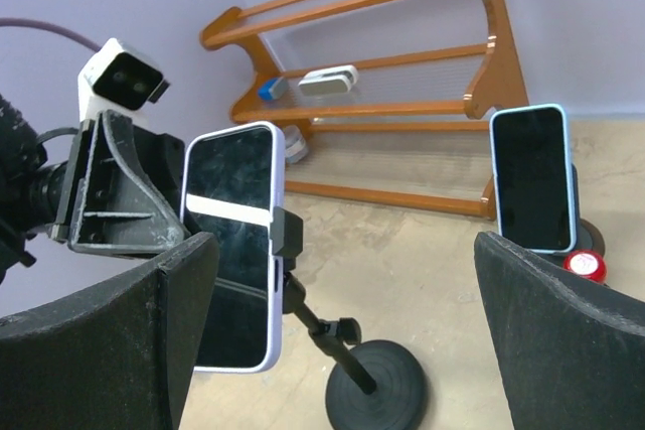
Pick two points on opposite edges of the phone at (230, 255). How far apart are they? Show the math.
Physical size ≈ 15.3 cm
Endpoints: (229, 371), (233, 128)
Size in pixels = √((233 - 229)² + (371 - 128)²) = 243 px
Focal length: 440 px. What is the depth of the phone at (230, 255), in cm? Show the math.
Depth = focal length × physical size / size in pixels = 440 × 15.3 / 243 = 27.7 cm
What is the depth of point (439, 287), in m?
0.543
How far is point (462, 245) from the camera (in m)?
0.573
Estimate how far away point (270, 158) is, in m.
0.274
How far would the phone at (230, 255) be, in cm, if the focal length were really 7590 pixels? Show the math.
Depth = focal length × physical size / size in pixels = 7590 × 15.3 / 243 = 477.9 cm
